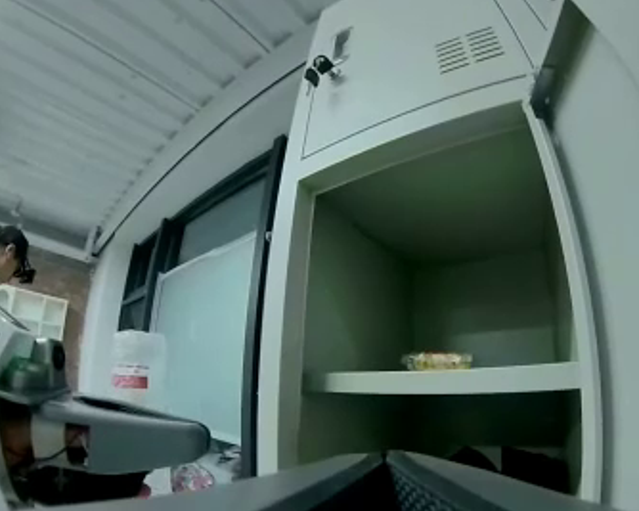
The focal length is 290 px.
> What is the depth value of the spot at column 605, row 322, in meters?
0.108 meters
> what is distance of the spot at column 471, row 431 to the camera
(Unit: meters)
0.421 meters
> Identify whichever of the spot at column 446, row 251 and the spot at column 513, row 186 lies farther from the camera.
the spot at column 446, row 251
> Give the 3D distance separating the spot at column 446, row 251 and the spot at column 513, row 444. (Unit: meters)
0.380 meters
